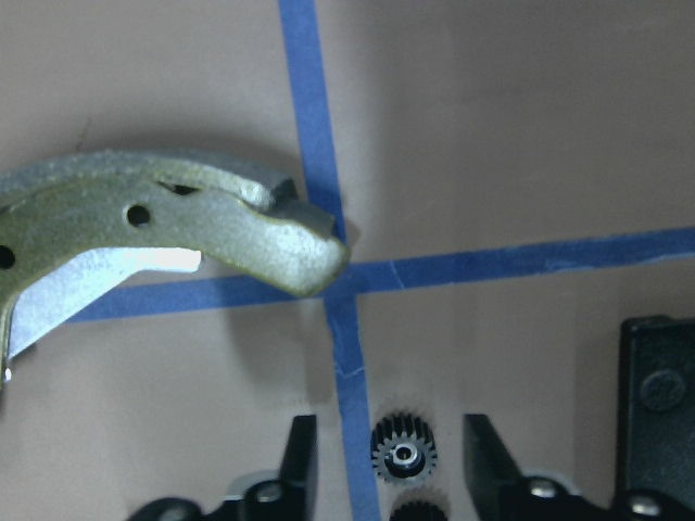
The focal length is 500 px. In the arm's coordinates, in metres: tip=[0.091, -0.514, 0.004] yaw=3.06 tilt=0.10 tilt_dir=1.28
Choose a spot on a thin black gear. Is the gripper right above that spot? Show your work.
Thin black gear: at (404, 450)
Where the gripper would land: (388, 431)
Offset right in the image ≈ 0.006 m
Offset up in the image ≈ -0.008 m
Image right, in the arm's axes = (cos(yaw), sin(yaw)) = (cos(3.06), sin(3.06)) = (-0.997, 0.082)
Image up, in the arm's axes = (-sin(yaw), cos(yaw)) = (-0.082, -0.997)
Move = offset right · image right + offset up · image up = 0.006 · (-0.997, 0.082) + (-0.008) · (-0.082, -0.997) = (-0.005, 0.008) m
Target = tip + move = (0.091, -0.514) + (-0.005, 0.008) = (0.086, -0.506) m
Distance to move = √((-0.005)² + 0.008²) = 0.009 m
Lined up (within 0.02 m)? 0.009 < 0.02, so yes
